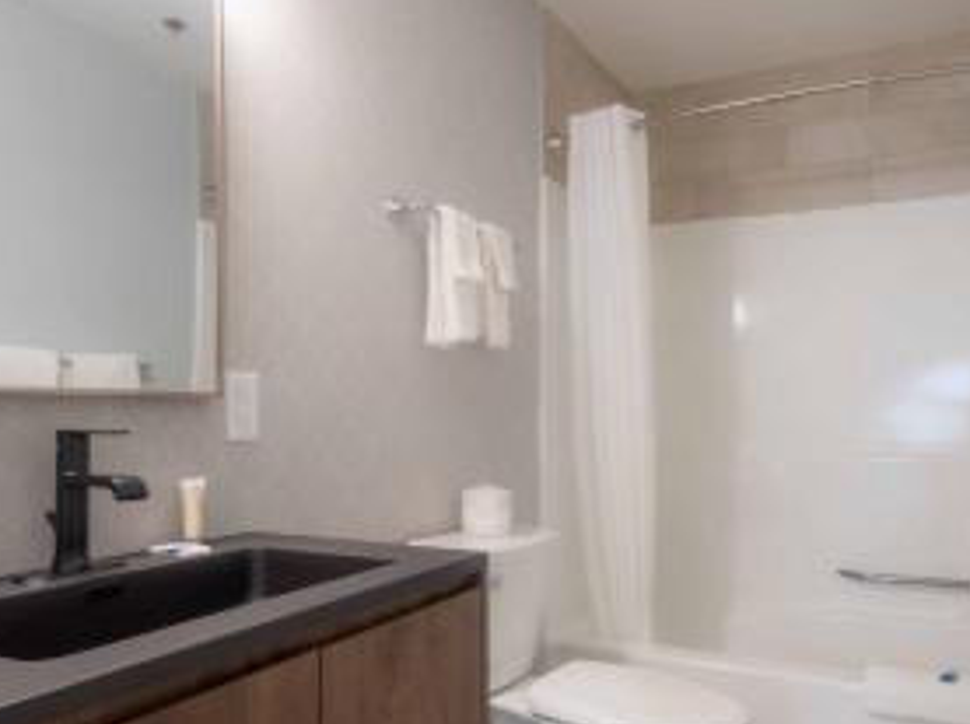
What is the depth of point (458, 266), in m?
1.866
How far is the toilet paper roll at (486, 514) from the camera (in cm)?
198.2
